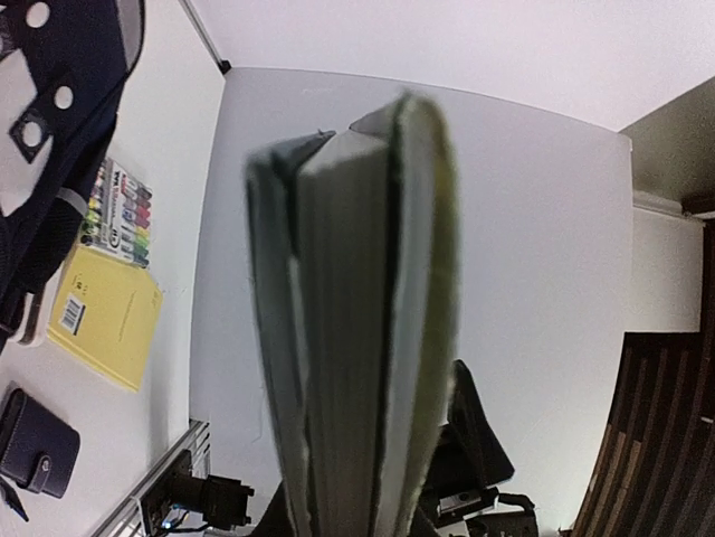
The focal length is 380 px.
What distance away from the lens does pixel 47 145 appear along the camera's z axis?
0.17 metres

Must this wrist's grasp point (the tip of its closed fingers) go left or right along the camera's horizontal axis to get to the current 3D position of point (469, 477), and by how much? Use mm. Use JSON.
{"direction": "right", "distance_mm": 79}

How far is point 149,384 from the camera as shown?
499 mm

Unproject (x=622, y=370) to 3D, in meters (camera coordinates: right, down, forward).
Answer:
(1.736, 0.689, 1.904)

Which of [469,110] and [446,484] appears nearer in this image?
[446,484]

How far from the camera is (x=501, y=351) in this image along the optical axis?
73.2 centimetres

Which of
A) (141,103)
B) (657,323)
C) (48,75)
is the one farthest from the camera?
(657,323)

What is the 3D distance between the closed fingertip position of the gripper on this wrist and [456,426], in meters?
0.16

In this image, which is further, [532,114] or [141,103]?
[532,114]

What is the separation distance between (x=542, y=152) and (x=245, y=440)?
2.916 ft

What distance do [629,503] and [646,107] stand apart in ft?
7.58

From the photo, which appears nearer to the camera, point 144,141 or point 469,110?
point 144,141

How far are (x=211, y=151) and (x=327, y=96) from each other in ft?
0.86

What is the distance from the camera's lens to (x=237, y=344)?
71.1 cm

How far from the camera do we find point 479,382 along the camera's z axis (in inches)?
28.70

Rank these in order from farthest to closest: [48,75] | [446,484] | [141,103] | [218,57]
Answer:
[218,57], [141,103], [446,484], [48,75]

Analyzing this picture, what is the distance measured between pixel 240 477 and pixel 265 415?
6.62 inches

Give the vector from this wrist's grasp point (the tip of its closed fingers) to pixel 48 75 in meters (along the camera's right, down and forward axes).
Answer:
(-0.171, -0.158, 0.059)

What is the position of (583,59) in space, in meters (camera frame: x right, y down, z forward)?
(0.424, -0.363, 0.528)

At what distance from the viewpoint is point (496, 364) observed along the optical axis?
73.1 centimetres

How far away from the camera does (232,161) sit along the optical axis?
72.0 cm

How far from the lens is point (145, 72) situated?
1.281 ft

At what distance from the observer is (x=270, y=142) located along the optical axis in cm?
72.7

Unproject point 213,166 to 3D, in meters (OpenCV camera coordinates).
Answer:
(-0.269, -0.191, 0.716)

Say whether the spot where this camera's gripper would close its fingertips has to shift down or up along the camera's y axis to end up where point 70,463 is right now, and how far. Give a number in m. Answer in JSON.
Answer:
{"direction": "down", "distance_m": 0.148}

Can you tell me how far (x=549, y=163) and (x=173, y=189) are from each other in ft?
2.48

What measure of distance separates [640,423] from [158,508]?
243.6 centimetres
